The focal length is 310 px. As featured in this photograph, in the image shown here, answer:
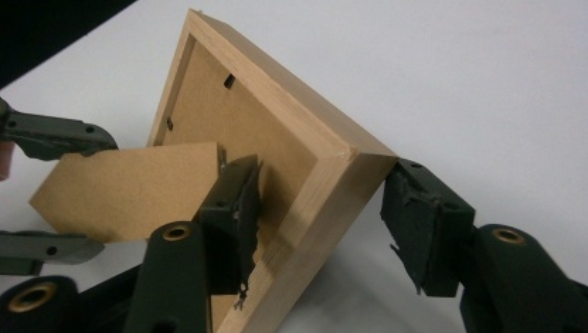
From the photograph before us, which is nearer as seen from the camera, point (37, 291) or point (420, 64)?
point (37, 291)

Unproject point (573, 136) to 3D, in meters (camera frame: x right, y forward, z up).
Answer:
(0.148, 0.164, 0.016)

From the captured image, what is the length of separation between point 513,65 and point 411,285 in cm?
15.9

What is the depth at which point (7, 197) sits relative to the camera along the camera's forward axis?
10.14 inches

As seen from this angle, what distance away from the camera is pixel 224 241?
0.070 m

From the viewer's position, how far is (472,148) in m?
0.175

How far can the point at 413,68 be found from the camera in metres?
0.221

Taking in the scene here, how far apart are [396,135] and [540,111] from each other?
0.080 m

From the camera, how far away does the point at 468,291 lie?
6.7 centimetres

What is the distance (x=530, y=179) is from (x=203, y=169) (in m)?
0.161

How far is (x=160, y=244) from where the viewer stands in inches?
2.41

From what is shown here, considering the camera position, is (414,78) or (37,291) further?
(414,78)

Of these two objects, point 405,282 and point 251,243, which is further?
point 405,282

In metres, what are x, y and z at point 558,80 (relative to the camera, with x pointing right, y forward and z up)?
(0.159, 0.185, 0.052)

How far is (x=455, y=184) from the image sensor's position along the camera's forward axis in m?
0.166

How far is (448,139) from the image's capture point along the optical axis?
18.2cm

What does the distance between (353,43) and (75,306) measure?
0.253m

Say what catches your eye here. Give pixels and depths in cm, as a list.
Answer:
- stand (125,189): 12.9 cm
